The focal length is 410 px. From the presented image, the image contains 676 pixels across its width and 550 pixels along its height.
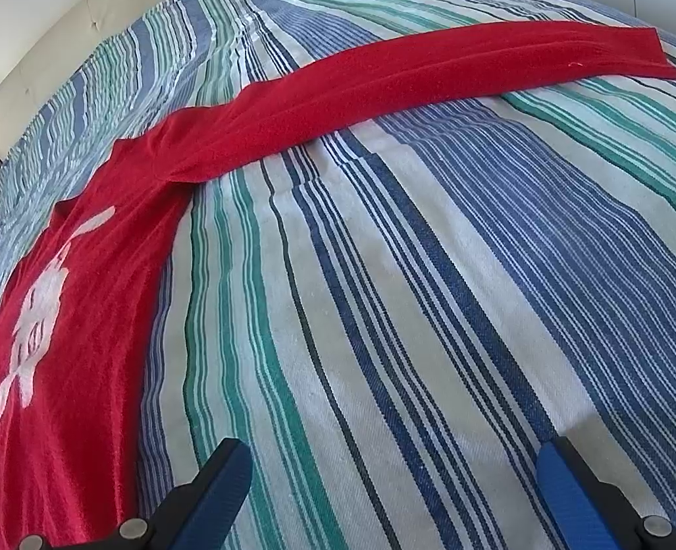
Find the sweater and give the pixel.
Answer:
(57, 375)

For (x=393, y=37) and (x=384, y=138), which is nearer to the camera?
(x=384, y=138)

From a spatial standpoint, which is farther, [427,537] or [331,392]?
[331,392]

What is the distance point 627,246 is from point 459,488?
0.090 metres

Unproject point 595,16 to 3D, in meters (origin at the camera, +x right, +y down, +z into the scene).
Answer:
(0.168, -0.192, 0.198)

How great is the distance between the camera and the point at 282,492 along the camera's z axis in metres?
0.107

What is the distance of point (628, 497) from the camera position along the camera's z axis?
2.59 inches

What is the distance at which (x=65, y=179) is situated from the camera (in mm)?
724

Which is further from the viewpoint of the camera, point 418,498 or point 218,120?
point 218,120

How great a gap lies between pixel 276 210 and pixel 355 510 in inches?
5.63

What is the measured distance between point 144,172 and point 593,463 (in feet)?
1.186

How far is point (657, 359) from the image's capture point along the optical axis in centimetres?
8.1

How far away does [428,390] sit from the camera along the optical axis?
10.8cm

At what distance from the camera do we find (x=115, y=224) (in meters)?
0.285

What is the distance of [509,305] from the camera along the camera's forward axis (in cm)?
11.2

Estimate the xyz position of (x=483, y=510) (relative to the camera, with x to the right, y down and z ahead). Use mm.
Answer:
(34, 56, 81)

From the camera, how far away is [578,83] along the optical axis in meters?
0.164

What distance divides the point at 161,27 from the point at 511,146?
1.473 meters
